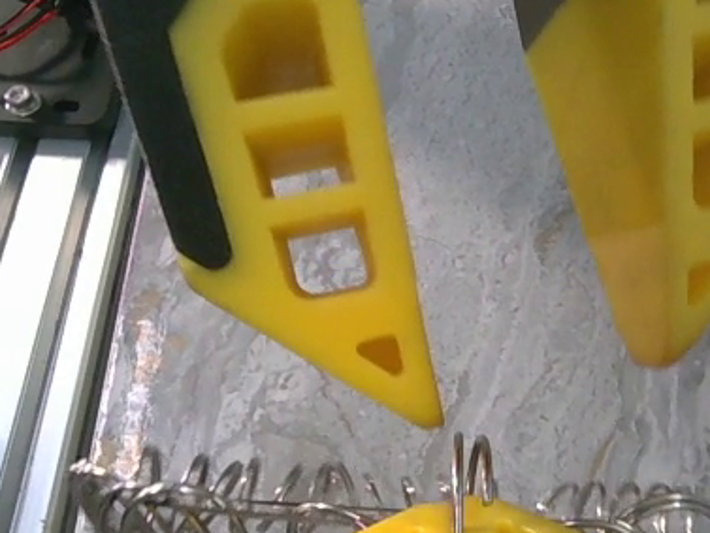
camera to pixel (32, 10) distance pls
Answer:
Looks like 34.8 centimeters.
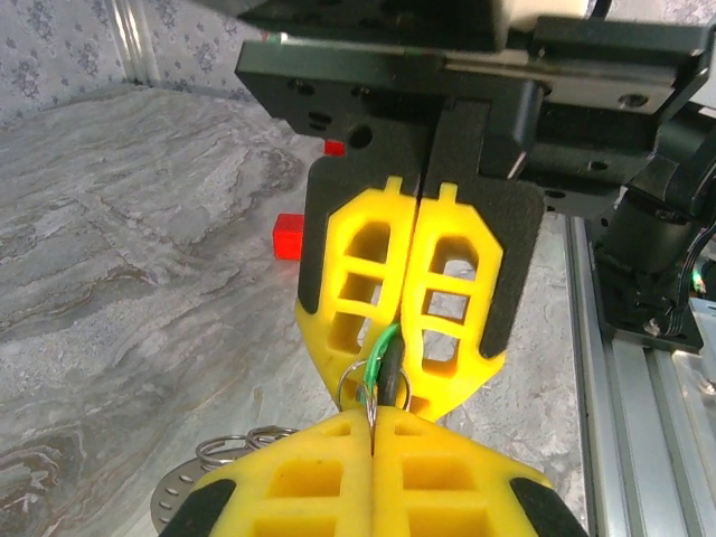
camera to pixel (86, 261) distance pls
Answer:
Looks like 36.9 centimeters.
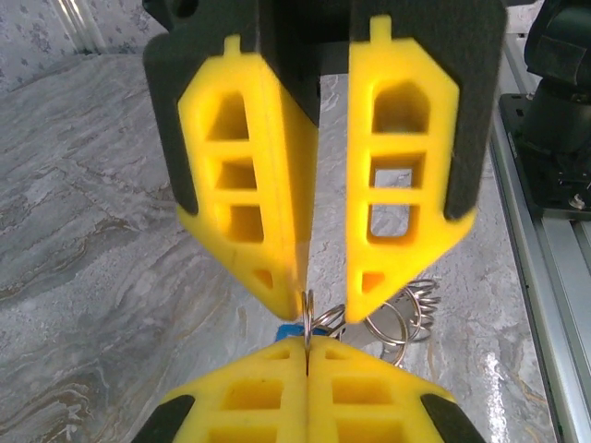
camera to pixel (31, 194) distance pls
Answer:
Looks like 38.7 centimeters.
